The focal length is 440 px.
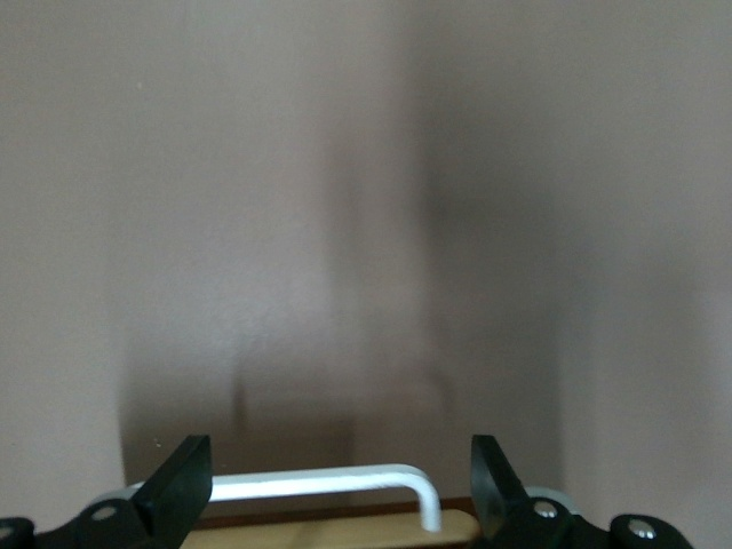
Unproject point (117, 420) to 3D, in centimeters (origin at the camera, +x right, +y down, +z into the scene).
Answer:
(-20.1, 11.2, 35.0)

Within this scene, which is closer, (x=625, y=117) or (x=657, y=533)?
(x=657, y=533)

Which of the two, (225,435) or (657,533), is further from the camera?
(225,435)

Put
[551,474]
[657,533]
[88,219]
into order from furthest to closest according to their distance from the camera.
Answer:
[551,474] > [88,219] > [657,533]

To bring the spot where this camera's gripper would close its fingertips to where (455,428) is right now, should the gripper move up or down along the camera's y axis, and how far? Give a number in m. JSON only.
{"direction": "down", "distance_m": 0.061}

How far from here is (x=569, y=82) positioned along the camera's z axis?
36.0 centimetres

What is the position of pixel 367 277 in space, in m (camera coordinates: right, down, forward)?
(-0.001, -0.002, 0.358)

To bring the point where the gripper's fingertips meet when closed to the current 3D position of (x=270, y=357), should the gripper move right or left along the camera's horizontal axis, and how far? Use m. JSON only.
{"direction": "left", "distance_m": 0.069}

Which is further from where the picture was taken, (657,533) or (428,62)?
(428,62)

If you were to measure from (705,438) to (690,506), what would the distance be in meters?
0.059

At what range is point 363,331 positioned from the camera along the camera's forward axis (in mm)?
359

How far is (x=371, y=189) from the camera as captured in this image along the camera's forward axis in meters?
0.355

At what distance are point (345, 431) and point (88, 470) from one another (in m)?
0.207

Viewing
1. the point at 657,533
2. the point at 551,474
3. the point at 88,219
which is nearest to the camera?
the point at 657,533

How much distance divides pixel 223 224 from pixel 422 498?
0.799 feet

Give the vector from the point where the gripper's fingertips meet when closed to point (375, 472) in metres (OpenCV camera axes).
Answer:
(0.014, 0.045, 0.081)

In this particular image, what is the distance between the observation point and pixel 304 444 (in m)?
0.359

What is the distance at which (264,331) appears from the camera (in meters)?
0.355

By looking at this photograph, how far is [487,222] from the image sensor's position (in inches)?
14.23

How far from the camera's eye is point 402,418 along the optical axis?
0.363 m

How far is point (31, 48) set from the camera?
13.24 inches

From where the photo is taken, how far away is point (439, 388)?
0.364 meters

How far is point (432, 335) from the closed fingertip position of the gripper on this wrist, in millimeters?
208

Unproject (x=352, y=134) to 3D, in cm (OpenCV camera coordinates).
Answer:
(-1.3, -11.5, 35.2)

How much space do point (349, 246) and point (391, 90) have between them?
0.422ft

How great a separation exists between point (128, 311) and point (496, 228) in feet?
0.992

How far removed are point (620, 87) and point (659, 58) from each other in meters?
0.040
